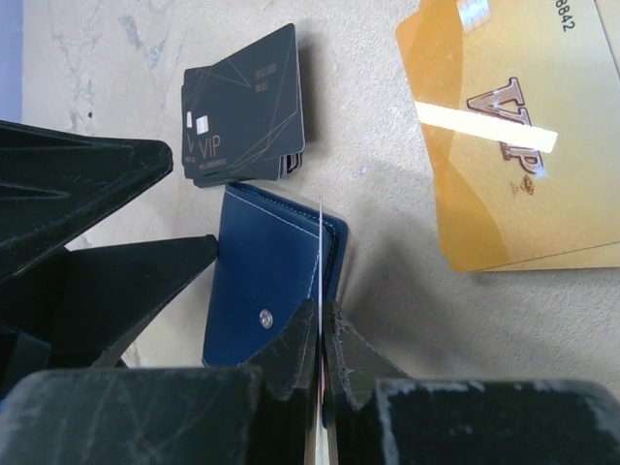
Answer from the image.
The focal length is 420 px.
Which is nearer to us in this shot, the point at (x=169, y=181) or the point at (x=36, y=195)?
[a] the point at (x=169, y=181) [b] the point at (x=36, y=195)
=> b
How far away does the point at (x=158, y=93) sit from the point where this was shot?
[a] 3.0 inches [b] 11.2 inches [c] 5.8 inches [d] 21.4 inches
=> b
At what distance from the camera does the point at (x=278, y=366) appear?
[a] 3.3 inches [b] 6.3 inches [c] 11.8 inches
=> a
